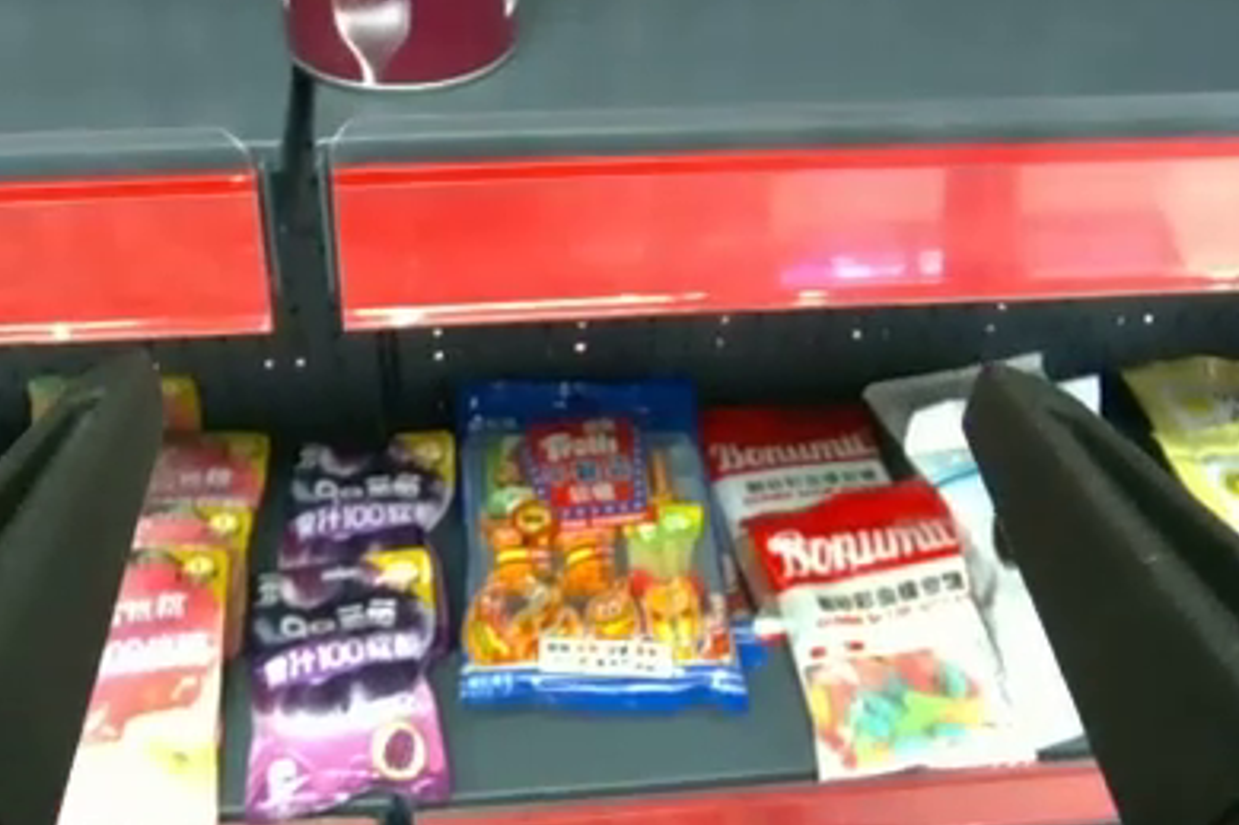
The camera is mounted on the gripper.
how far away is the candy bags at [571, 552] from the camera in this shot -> Maybe 63.1cm.
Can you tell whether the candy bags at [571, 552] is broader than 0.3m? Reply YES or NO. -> NO
